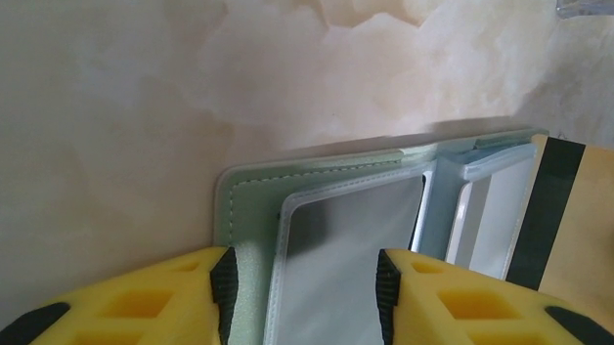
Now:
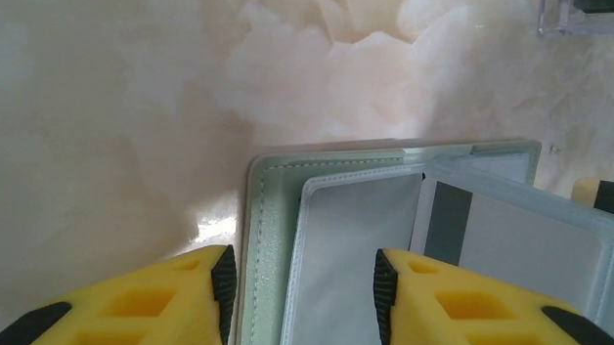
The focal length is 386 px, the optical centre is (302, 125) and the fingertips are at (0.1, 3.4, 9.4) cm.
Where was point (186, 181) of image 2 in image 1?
[145, 196]
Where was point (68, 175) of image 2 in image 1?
out of view
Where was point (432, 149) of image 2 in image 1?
[434, 146]
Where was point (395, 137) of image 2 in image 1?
[397, 134]
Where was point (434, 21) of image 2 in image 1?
out of view
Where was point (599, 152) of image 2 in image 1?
[605, 139]
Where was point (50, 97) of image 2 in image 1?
out of view
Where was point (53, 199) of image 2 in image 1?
out of view
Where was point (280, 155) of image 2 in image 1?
[254, 167]
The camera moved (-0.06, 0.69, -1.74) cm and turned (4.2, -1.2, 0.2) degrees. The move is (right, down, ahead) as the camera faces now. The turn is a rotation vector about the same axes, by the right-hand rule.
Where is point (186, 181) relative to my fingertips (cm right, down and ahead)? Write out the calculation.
In image 1: (145, 196)
Lens distortion: small
Without the rotation = (145, 196) rotated by (-4.2, 1.2, -0.2) degrees = (152, 226)
Shift in y = 226 - 181 = 45 px
Pixels from centre = 226 - 125 = 101 px
Depth = (focal length * move down - pixels from centre * move ahead) / shift = (386 * 0.69 - 101 * (-1.74)) / 45 = (266.34 - (-175.74)) / 45 = 442.08 / 45 = 9.8 cm
Right of the camera = (x - centre x) * depth / focal length = (186 - 302) * 9.8 / 386 = -2.9 cm
Down from the camera = (y - centre y) * depth / focal length = (181 - 125) * 9.8 / 386 = 1.4 cm
Offset = (right, down, depth) - fingertips = (-2.9, 1.4, 9.8) - (0.1, 3.4, 9.4) = (-3.0, -2.0, 0.4) cm
Between the fingers? maybe
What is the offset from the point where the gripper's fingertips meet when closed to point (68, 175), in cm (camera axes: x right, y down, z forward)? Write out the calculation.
In image 1: out of view, so can't triangulate
Depth by eye ≈ 8.2 cm
Right of the camera = (x - centre x) * depth / focal length = (68 - 302) * 8.2 / 386 = -5.0 cm
Down from the camera = (y - centre y) * depth / focal length = (175 - 125) * 8.2 / 386 = 1.1 cm
Offset = (right, down, depth) - fingertips = (-5.0, 1.1, 8.2) - (0.1, 3.4, 9.4) = (-5.1, -2.3, -1.2) cm
Between the fingers? no
